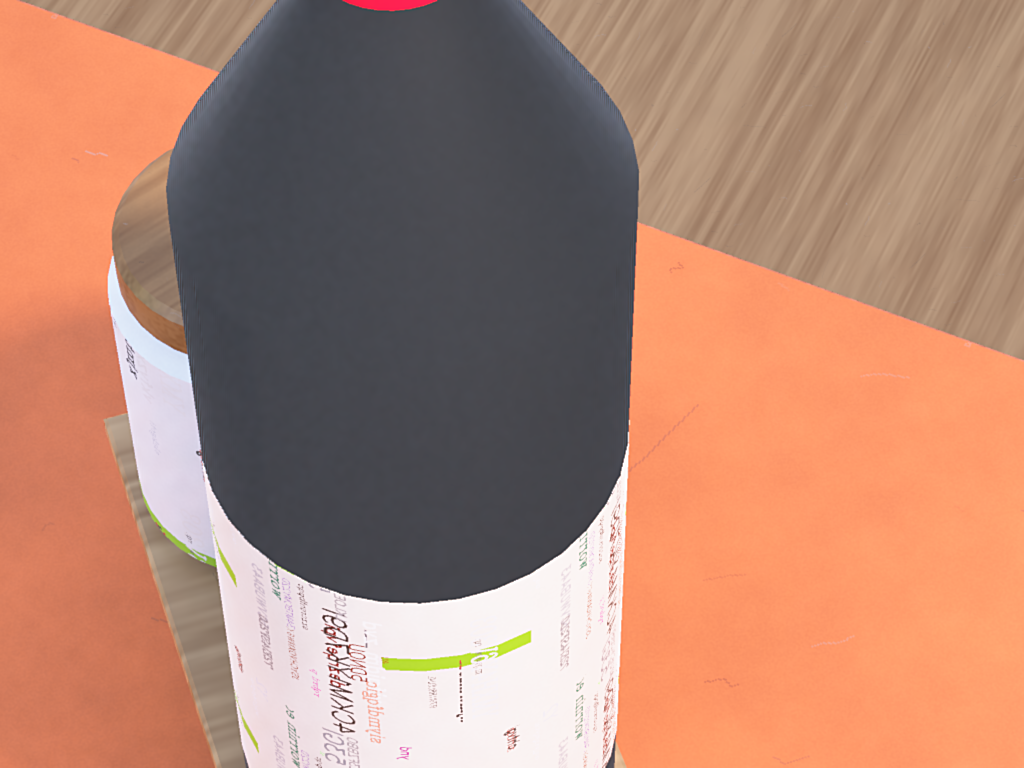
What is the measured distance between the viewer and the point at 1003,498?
926 mm

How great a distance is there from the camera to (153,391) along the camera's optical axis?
2.557ft

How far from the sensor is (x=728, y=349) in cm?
95.7

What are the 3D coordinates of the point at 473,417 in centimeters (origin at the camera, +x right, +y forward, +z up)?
(-0.7, 60.0, -0.6)

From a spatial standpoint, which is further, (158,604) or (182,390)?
(158,604)

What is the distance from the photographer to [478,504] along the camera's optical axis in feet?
2.045

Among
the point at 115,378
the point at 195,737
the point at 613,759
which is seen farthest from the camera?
the point at 115,378

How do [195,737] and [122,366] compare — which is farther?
[195,737]

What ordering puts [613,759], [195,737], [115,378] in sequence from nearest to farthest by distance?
[613,759]
[195,737]
[115,378]

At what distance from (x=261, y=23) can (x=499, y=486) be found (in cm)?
10.0

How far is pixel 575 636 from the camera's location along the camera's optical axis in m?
0.686

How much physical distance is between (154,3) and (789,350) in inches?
54.72

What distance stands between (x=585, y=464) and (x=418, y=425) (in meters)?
0.050

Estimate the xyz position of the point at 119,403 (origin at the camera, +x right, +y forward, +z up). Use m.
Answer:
(-0.113, 0.947, -0.006)

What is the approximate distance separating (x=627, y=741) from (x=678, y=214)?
51.52 inches

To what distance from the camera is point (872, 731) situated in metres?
0.882

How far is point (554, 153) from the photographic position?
1.913ft

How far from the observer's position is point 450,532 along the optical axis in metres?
0.628

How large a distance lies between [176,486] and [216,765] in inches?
2.72

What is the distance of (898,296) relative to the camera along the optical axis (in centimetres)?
212.9

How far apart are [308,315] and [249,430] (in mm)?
44

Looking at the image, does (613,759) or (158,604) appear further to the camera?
(158,604)

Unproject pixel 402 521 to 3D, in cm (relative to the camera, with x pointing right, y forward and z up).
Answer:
(-2.1, 62.4, -2.6)
